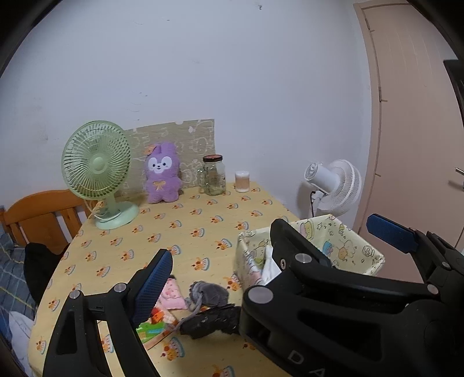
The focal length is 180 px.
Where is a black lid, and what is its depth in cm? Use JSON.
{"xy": [211, 157], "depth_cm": 62.2}
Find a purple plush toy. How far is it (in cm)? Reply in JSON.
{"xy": [163, 184], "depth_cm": 59.1}
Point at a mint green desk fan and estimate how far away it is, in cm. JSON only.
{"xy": [95, 159], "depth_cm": 33.7}
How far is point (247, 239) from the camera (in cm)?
27.3
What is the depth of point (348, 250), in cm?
26.3
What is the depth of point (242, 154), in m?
0.757
